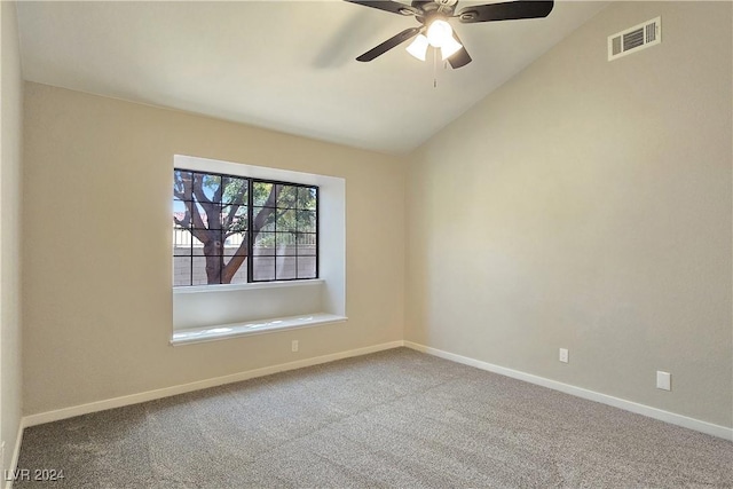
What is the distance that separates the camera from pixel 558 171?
350 centimetres

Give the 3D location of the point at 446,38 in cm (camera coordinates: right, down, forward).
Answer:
(46, -120, 228)

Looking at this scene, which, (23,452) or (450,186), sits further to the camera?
(450,186)

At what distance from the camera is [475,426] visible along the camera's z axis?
2752 mm

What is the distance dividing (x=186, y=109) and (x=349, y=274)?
93.7 inches

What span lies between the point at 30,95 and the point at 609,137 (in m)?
4.36

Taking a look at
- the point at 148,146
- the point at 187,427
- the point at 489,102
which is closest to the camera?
the point at 187,427

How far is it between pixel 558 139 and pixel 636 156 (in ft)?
2.18

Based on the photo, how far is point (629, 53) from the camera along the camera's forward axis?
3.05 m

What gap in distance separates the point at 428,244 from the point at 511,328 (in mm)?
1363

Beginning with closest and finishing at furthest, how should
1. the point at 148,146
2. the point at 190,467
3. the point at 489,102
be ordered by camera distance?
1. the point at 190,467
2. the point at 148,146
3. the point at 489,102

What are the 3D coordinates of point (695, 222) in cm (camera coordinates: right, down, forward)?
(230, -15, 273)

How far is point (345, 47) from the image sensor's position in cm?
304

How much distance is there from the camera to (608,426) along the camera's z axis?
109 inches

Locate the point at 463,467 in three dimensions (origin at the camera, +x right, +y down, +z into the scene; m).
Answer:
(0.55, 1.28, 2.23)

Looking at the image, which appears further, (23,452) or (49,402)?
(49,402)

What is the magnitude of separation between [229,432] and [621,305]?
3096 millimetres

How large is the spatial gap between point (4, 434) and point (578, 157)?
421 centimetres

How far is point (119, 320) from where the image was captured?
3080 mm

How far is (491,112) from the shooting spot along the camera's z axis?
4035 mm

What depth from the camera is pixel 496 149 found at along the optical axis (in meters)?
4.00

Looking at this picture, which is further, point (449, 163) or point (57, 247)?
point (449, 163)

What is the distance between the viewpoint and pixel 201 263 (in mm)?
4164
